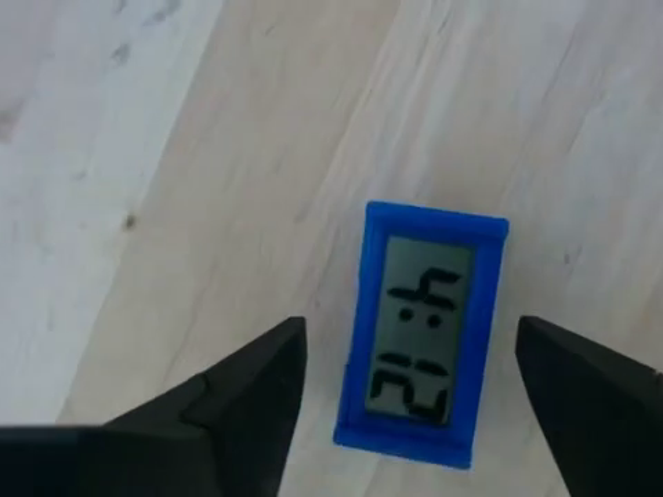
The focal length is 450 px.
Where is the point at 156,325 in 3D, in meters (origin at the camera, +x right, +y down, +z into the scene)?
(-0.050, 0.022, 0.134)

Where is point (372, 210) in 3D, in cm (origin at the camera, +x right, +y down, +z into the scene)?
(1.0, -0.9, 10.7)

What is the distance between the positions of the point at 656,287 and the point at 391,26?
0.10 meters

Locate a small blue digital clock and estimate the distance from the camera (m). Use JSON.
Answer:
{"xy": [427, 282], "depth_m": 0.104}

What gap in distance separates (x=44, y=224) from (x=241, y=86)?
7.2 cm

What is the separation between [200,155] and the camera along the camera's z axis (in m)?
0.13

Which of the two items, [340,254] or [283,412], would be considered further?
[340,254]

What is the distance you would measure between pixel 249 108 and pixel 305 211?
3.3cm

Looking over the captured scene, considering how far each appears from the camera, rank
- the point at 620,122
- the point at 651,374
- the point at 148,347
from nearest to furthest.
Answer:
the point at 651,374 < the point at 620,122 < the point at 148,347

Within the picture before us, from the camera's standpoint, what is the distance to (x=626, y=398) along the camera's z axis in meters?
0.06

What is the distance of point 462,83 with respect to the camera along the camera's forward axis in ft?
0.39

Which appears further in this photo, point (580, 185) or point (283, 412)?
point (580, 185)

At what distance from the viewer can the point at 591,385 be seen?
7.2 cm

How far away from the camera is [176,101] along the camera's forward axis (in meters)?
0.13

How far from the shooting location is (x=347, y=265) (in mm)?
124

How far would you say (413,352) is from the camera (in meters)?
0.10

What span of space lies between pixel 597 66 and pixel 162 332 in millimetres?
140

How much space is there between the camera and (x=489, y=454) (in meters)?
0.12
